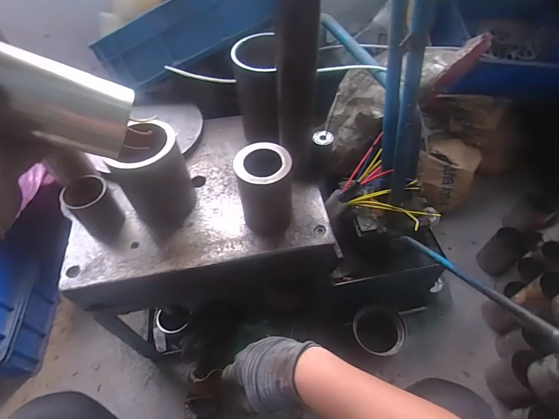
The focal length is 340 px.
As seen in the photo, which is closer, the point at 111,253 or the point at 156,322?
the point at 111,253

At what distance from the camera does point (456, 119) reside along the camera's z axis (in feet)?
3.45

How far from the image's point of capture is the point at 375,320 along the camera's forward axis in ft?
2.63

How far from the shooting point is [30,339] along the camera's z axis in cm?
91.5

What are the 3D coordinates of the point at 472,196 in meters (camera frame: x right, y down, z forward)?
(0.748, -0.049, 1.302)

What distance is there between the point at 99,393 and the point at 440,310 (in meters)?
0.92

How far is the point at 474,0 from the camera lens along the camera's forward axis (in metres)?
1.08

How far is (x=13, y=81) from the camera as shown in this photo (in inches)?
13.91

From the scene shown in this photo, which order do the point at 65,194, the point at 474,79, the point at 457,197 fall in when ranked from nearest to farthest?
the point at 65,194
the point at 474,79
the point at 457,197

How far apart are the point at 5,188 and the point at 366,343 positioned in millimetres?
724

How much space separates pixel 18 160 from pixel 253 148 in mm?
297

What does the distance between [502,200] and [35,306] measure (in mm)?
1498

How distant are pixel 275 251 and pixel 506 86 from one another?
91.5 cm

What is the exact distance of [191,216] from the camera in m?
0.63

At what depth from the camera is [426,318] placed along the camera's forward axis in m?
0.94

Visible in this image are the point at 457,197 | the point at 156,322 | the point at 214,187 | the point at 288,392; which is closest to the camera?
the point at 288,392

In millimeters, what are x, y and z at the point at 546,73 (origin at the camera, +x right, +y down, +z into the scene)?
(791, -403, 987)

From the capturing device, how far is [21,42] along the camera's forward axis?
0.94 meters

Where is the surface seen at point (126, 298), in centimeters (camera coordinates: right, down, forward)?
(-28.8, 16.9, 65.4)

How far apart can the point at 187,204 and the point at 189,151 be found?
0.485 ft

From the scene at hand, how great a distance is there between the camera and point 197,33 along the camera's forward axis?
756mm

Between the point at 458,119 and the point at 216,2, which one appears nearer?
the point at 216,2

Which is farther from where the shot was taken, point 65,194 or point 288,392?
point 65,194
